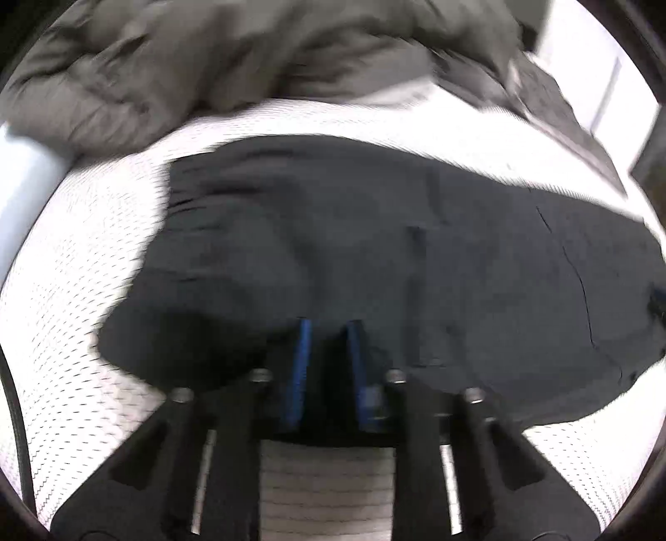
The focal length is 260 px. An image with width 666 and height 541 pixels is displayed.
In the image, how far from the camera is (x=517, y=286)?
0.549ft

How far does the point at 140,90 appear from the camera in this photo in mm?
205

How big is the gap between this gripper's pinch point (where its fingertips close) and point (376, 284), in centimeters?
4.4

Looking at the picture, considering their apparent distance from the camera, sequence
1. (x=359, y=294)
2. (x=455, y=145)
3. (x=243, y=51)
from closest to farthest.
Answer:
1. (x=359, y=294)
2. (x=243, y=51)
3. (x=455, y=145)

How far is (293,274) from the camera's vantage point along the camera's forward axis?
0.149m

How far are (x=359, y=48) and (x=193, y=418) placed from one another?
420mm

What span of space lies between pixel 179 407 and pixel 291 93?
0.380 m

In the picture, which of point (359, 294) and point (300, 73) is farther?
point (300, 73)

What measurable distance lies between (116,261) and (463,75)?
0.692 m

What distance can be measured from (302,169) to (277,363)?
0.483ft

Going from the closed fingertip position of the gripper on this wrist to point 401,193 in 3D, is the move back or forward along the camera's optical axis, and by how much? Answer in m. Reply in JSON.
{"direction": "forward", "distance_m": 0.058}

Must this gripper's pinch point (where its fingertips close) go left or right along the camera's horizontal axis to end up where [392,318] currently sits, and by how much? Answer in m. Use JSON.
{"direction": "right", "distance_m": 0.039}

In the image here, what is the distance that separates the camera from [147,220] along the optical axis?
0.607 feet

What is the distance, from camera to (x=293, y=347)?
0.093 m

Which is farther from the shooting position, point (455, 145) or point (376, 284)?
point (455, 145)

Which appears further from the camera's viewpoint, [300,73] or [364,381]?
[300,73]

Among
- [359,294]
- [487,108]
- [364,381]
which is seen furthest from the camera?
[487,108]

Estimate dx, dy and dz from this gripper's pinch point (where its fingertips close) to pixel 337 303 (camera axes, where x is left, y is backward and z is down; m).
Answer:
(-0.006, -0.015, -0.013)

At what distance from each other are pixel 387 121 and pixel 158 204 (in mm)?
301

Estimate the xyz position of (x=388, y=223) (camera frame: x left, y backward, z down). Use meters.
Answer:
(-0.042, -0.173, -0.028)

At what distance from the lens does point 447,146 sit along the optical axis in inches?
11.56

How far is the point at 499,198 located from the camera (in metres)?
0.212

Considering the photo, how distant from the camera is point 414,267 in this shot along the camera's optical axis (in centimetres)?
16.2

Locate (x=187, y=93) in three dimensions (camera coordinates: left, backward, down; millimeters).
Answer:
(185, -245, -226)

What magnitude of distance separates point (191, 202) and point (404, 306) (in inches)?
6.53

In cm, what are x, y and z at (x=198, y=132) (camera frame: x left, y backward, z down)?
(16.5, -26.6, -16.9)

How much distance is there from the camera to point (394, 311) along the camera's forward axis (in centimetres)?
14.9
